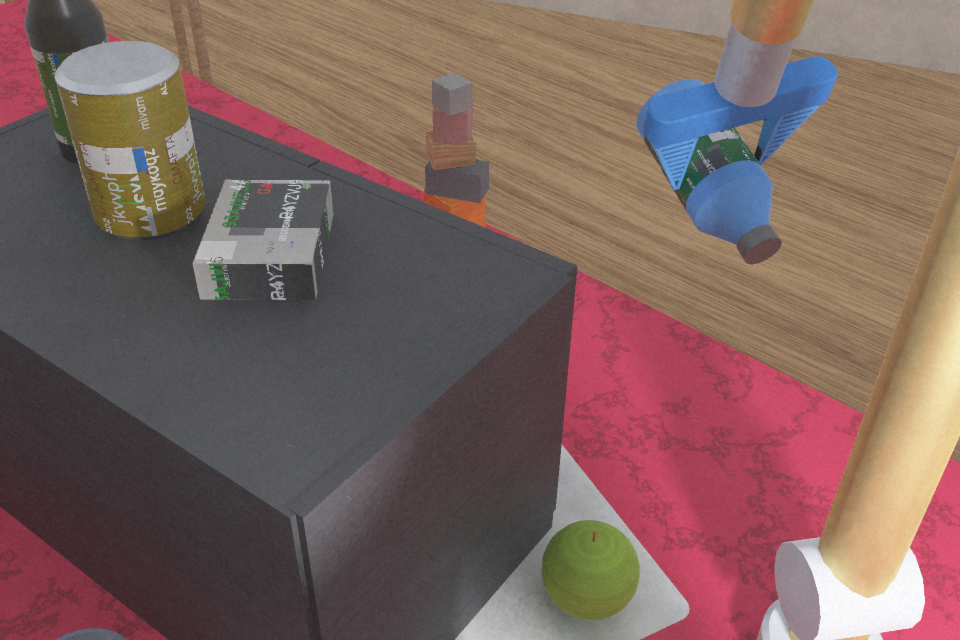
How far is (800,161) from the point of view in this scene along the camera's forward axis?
248.0cm

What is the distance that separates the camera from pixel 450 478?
0.587 metres

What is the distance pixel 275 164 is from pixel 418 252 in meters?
0.159

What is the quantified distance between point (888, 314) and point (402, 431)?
171.6 cm

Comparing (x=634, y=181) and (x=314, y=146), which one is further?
(x=634, y=181)

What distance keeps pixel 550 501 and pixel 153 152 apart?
0.378 meters

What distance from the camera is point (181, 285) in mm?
613

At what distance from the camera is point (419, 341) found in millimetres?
573

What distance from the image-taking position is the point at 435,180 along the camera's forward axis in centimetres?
105.7

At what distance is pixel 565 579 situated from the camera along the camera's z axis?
2.215 feet

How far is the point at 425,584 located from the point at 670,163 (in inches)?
13.61

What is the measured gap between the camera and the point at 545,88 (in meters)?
2.792

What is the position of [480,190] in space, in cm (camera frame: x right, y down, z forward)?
(0.1, -13.8, 104.7)

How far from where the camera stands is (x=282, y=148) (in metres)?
0.750

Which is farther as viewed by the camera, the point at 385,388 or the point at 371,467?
the point at 385,388

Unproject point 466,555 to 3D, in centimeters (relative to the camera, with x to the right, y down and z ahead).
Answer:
(-0.9, 15.6, 65.3)

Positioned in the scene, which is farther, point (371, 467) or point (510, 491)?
point (510, 491)
